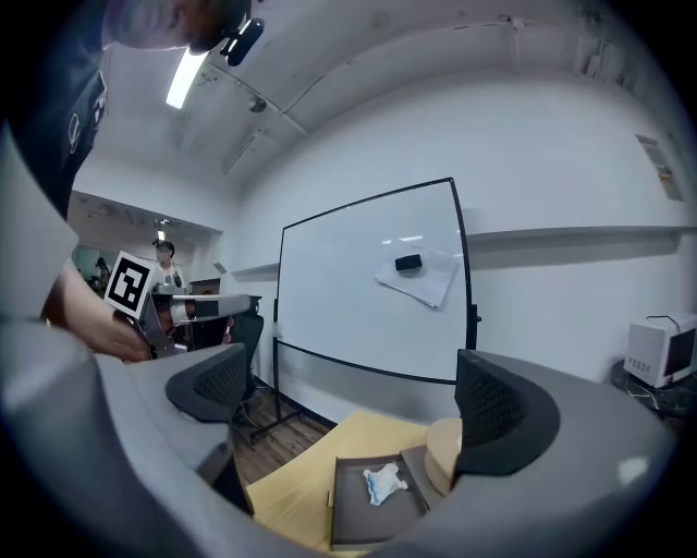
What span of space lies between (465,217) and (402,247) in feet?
1.303

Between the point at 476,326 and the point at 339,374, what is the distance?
1037 millimetres

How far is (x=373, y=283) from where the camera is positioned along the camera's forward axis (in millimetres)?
800

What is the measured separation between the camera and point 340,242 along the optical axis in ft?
3.095

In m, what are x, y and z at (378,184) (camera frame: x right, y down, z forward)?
(0.206, -0.620, 1.043)

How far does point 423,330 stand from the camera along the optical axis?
645 millimetres

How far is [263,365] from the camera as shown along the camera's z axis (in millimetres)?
1779

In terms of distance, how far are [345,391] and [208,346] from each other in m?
1.244

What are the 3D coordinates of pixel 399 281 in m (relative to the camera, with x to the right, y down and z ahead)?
(0.230, 0.032, 0.728)

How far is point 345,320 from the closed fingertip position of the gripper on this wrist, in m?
0.777

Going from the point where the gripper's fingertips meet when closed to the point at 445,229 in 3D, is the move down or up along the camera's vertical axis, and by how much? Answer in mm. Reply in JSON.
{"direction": "up", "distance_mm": 250}

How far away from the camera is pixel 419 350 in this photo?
0.639 meters

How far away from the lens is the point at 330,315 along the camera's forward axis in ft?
3.011

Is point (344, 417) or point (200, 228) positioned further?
point (200, 228)

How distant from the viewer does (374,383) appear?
3.335 ft

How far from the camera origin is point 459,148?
759 mm

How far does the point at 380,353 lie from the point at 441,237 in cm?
60.0

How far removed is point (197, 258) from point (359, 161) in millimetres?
5077

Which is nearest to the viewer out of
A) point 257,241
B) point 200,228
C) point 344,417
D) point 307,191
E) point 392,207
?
point 392,207

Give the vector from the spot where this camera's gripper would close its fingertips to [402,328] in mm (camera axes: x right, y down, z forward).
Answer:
(247, 188, 587)

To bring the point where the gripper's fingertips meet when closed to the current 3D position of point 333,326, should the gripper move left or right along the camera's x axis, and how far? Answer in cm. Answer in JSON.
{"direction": "left", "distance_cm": 7.6}

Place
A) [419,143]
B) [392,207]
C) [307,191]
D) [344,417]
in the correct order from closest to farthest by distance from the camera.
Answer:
1. [392,207]
2. [419,143]
3. [344,417]
4. [307,191]

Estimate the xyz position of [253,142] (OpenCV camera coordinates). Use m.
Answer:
(-1.291, -1.795, 1.681)

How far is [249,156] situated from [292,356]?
2863 millimetres

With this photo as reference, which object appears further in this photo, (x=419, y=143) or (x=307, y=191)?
(x=307, y=191)

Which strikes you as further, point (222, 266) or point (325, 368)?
point (222, 266)

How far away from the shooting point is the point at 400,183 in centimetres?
95.6
